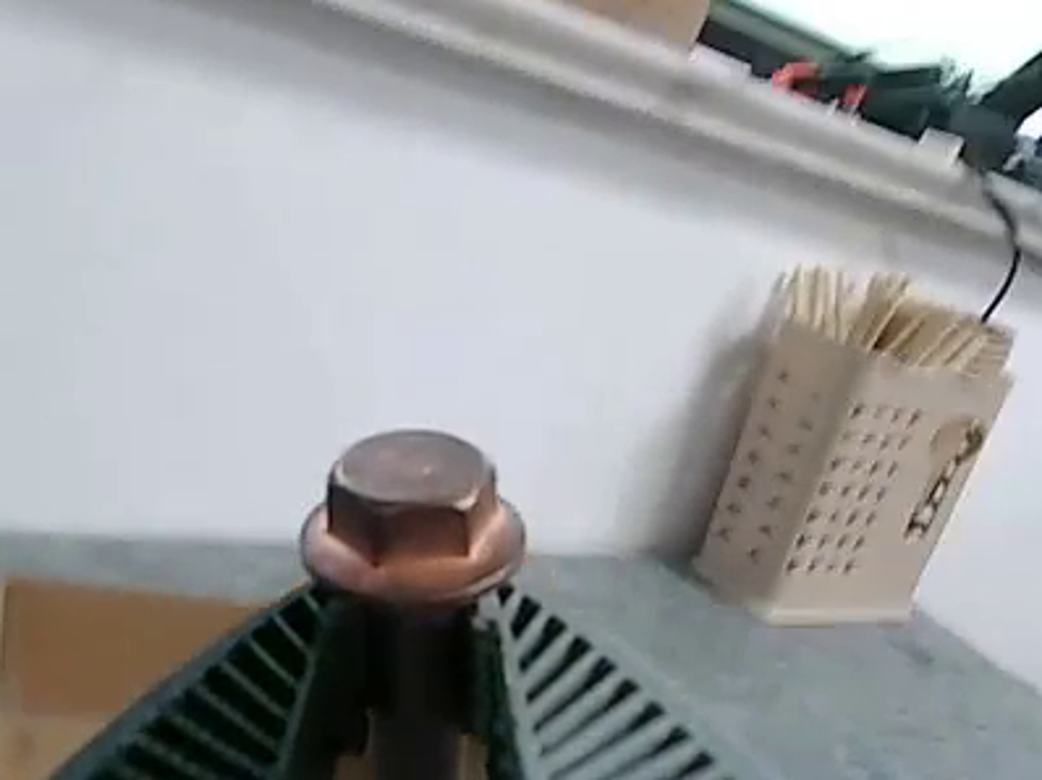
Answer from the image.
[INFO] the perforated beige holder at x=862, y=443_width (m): 0.14
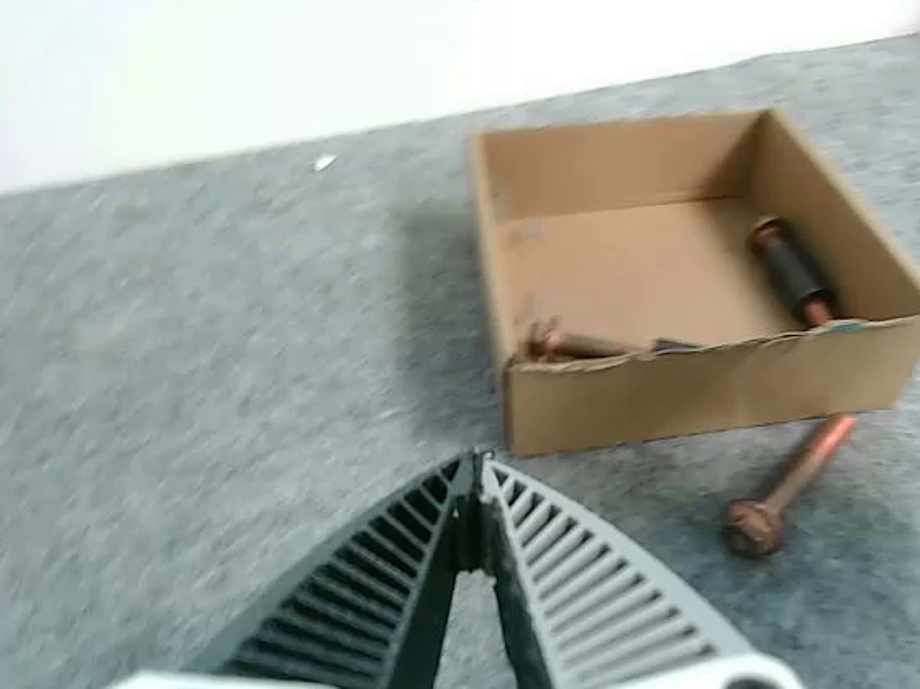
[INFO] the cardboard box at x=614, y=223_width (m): 0.15
